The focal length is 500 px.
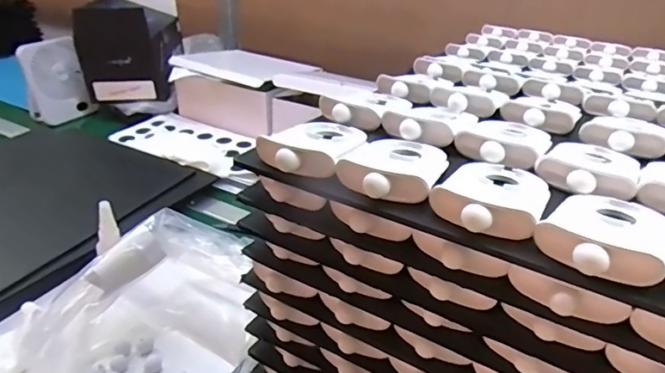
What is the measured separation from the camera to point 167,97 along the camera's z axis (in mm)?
1060

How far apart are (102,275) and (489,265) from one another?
14.79 inches

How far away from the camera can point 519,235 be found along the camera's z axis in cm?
26.0

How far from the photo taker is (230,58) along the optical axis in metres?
1.12

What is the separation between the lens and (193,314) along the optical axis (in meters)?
0.59

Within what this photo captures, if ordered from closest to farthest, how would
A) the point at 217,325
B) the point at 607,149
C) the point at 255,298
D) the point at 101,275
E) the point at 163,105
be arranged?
the point at 607,149 < the point at 255,298 < the point at 101,275 < the point at 217,325 < the point at 163,105

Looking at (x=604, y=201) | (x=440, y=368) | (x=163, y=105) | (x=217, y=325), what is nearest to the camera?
(x=604, y=201)

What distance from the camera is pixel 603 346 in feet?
0.85

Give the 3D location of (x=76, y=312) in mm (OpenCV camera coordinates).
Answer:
(-242, 119, 482)

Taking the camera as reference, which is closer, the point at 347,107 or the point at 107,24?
the point at 347,107

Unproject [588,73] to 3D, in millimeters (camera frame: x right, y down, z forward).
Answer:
(331, -146, 636)

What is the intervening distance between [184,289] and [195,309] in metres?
0.03

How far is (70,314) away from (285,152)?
0.30 meters

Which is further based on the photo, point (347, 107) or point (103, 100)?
point (103, 100)

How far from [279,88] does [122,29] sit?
33.3 cm

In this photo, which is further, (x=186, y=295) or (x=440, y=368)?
(x=186, y=295)

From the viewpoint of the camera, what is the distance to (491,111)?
421 mm

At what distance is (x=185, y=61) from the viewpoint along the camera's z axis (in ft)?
3.45

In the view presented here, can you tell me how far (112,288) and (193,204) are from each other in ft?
1.06

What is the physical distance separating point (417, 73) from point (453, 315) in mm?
310

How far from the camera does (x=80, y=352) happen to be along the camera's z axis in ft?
1.63

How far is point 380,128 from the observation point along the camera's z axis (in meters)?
0.39

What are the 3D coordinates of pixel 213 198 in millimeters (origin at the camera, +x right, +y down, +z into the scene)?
(-194, 20, 825)
